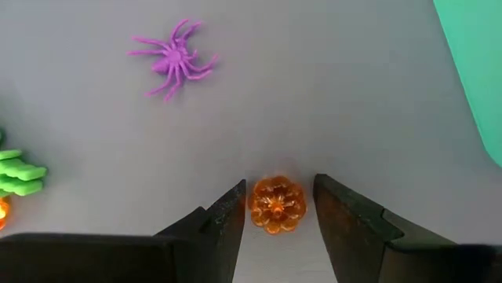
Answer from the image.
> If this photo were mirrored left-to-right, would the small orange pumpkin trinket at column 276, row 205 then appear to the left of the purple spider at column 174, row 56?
Yes.
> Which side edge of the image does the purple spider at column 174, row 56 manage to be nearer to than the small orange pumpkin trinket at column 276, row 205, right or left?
Left.
